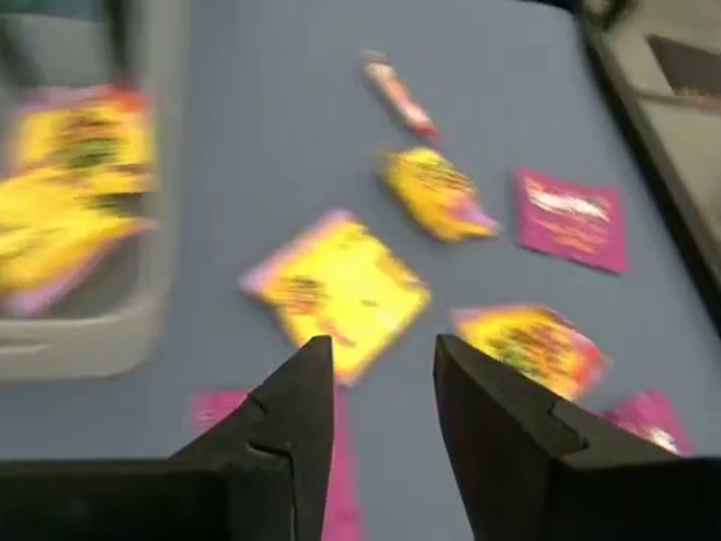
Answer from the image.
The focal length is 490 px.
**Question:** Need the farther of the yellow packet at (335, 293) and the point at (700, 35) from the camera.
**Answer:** The point at (700, 35) sits farther back.

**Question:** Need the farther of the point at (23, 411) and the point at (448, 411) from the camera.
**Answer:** The point at (23, 411) sits farther back.

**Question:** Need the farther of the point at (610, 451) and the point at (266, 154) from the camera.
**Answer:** The point at (266, 154) sits farther back.

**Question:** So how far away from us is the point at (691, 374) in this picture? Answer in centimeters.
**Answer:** Maybe 33.3 centimeters.

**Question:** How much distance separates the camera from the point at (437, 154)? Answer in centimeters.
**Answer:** Roughly 35.9 centimeters from the viewpoint.

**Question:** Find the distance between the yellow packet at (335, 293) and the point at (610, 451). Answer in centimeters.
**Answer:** 21.1 centimeters

